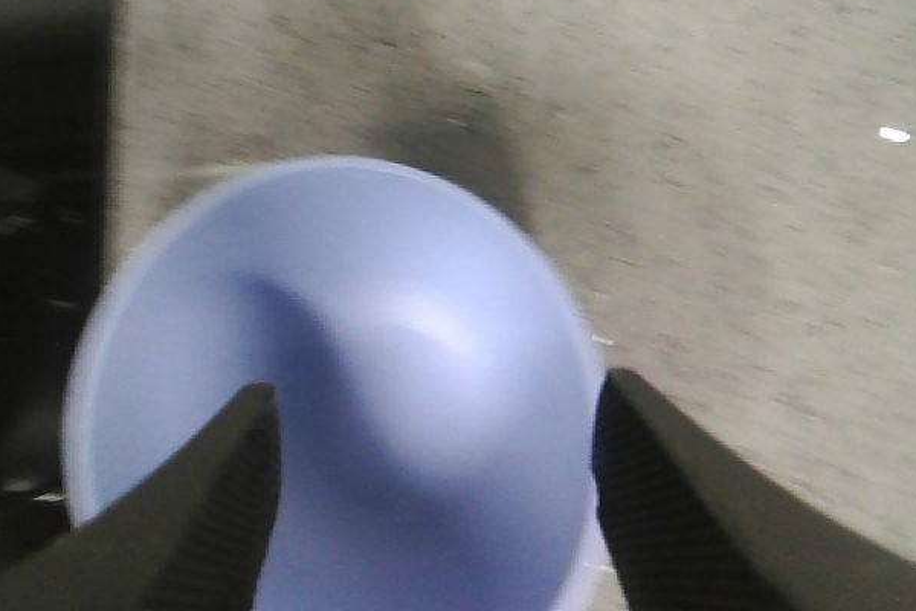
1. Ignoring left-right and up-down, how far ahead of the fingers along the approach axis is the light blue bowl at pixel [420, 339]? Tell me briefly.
About 13.2 centimeters.
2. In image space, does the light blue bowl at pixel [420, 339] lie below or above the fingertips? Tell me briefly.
The light blue bowl at pixel [420, 339] appears above the fingertips in the photo.
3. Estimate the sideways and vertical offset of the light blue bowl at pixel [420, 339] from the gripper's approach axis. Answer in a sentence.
It's 0.6 centimeters to the left and 5.7 centimeters down.
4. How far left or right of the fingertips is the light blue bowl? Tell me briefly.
About 0.6 centimeters to the left, I think.
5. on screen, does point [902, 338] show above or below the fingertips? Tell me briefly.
Point [902, 338] appears above the fingertips in the picture.
